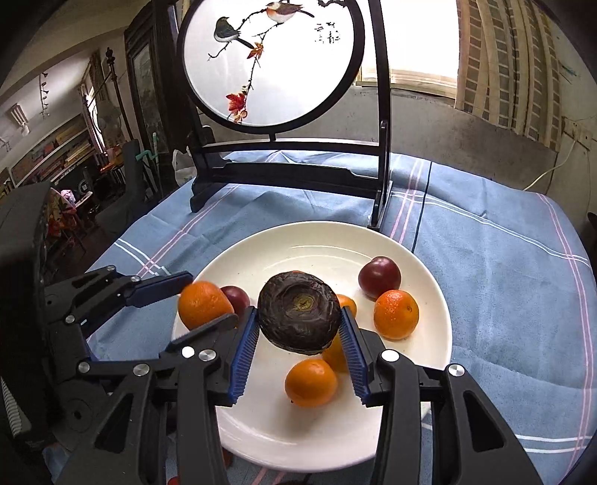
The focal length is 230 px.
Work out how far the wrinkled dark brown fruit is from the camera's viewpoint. Approximately 10.8 centimeters
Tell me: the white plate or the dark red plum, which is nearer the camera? The dark red plum
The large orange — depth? Approximately 14.1 centimeters
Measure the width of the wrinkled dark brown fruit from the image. Approximately 4.4 centimeters
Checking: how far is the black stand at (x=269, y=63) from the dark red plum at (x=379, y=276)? Approximately 30.6 centimeters
